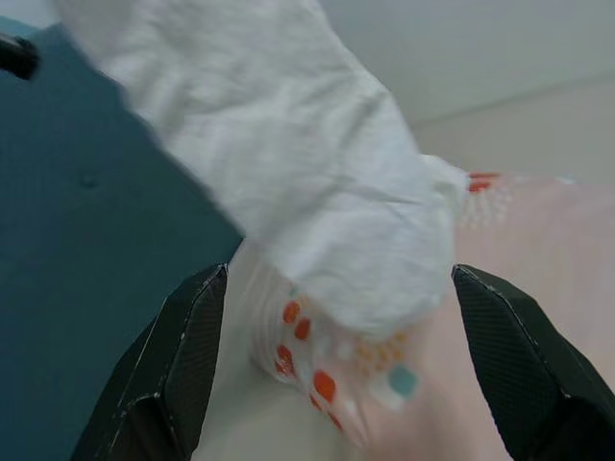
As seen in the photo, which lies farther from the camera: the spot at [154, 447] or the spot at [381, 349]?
The spot at [381, 349].
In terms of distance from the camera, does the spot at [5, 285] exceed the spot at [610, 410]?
Yes.
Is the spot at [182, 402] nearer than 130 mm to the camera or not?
Yes.
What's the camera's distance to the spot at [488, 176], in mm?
481 mm.
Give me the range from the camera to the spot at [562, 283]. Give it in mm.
302 mm.
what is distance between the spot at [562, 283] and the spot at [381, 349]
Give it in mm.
158 mm.
